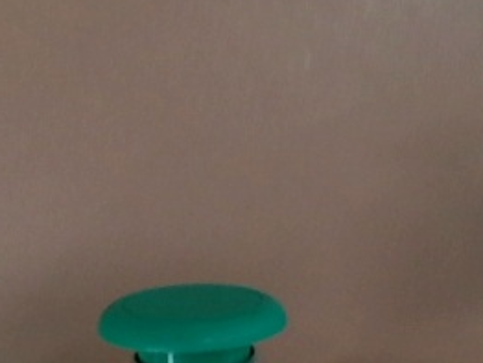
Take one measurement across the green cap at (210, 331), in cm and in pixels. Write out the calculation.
True span: about 3.7 cm
Opposite edges: (100, 331), (281, 331)
Span in pixels = 281 - 100 = 181 px
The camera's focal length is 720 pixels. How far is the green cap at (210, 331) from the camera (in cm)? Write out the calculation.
Depth = focal length * true span / span in pixels = 720 * 3.7 / 181 = 14.7 cm
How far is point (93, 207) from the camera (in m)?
0.307
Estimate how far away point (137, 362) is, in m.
0.151
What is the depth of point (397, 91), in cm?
30.0
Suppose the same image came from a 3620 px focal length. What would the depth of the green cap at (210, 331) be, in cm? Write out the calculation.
Depth = focal length * true span / span in pixels = 3620 * 3.7 / 181 = 74.0 cm
